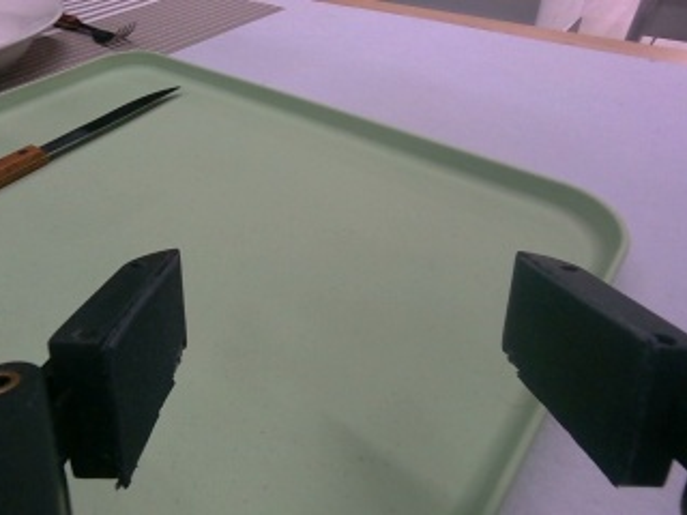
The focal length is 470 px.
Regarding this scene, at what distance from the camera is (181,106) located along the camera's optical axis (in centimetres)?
31.0

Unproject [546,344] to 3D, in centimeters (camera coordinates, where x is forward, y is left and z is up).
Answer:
(9.1, -3.8, -1.6)

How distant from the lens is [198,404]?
155 millimetres

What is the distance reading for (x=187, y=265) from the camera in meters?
0.20

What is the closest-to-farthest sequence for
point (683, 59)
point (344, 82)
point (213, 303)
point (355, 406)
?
point (355, 406) < point (213, 303) < point (344, 82) < point (683, 59)

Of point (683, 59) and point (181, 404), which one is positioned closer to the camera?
point (181, 404)

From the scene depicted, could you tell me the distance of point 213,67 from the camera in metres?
0.37

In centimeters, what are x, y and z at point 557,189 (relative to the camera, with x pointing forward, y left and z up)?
(22.8, -9.9, 3.2)

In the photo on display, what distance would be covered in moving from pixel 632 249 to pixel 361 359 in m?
0.14

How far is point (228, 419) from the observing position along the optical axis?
0.15 metres

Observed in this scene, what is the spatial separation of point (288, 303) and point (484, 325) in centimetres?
7.6

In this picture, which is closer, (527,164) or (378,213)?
(378,213)

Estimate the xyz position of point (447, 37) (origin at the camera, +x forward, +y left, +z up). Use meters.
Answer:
(0.412, -0.089, 0.191)

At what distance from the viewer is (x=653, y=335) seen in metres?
0.07

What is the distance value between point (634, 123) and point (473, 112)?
0.10 metres

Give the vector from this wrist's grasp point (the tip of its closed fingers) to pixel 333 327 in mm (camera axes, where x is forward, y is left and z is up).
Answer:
(68, 3, -20)

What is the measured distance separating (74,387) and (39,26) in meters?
0.42

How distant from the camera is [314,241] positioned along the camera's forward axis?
0.705 feet

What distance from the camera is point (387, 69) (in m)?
0.36

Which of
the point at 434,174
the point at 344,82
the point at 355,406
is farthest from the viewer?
the point at 344,82

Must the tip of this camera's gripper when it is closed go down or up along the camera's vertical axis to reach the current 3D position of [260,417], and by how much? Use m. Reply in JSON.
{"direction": "down", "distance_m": 0.047}

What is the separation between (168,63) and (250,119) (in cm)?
10.9

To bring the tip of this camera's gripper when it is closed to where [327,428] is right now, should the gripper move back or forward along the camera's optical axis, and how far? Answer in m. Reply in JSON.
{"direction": "forward", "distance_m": 0.039}

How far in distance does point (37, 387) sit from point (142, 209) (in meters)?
0.19

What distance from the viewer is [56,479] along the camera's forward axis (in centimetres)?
4.6

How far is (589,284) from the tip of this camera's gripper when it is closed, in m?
0.05

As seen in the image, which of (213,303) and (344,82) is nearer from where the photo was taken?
(213,303)
